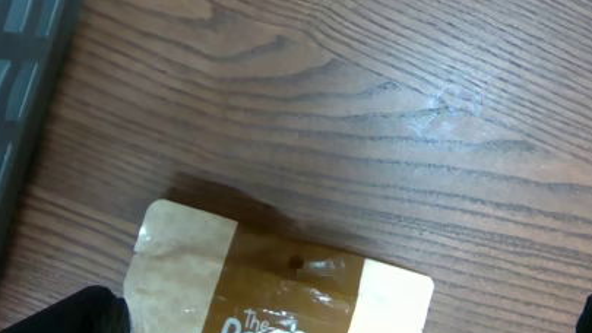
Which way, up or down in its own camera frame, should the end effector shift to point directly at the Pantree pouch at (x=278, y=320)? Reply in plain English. The answer is down.
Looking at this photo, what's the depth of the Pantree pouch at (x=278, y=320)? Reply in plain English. Around 22.8 centimeters.
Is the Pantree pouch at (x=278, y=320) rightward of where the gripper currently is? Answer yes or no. No.
